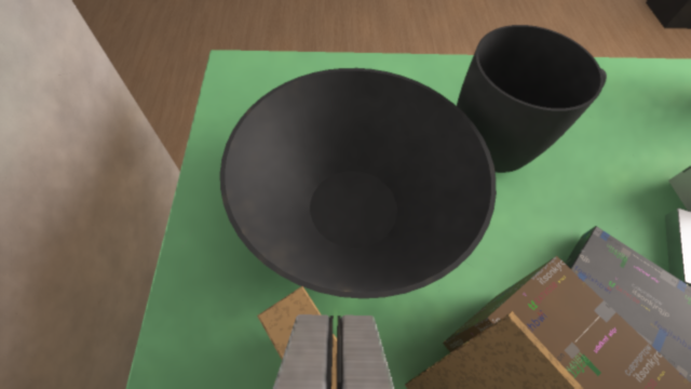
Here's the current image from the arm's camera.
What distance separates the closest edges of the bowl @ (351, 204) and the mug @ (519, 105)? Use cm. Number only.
2

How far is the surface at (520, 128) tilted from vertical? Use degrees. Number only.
1

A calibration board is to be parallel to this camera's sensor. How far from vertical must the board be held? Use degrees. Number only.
60

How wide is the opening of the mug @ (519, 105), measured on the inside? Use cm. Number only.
10

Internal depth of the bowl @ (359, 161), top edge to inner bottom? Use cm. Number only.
7

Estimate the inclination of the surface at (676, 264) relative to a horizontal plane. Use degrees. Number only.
90

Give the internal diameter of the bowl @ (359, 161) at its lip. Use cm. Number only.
19

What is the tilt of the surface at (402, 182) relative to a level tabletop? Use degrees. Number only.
44

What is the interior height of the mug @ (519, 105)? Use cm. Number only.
9

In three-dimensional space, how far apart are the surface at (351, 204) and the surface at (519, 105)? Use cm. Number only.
15

